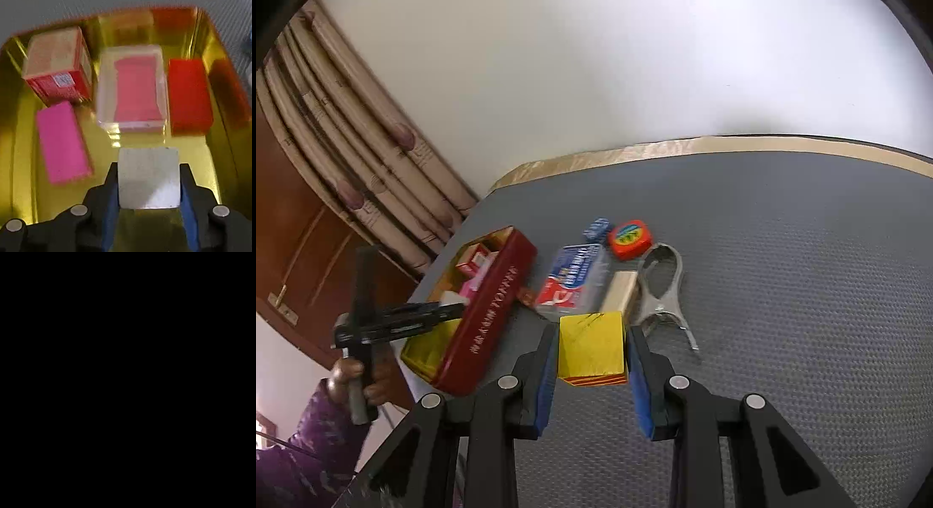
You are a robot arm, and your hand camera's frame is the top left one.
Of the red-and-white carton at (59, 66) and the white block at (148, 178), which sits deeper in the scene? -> the red-and-white carton
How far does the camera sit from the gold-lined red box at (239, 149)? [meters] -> around 0.149 meters
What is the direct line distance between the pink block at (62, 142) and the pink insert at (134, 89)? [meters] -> around 0.070 meters
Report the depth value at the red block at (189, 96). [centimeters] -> around 17.4 centimeters
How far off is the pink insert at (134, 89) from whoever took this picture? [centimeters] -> around 17.6 centimeters
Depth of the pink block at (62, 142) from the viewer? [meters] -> around 0.150 meters
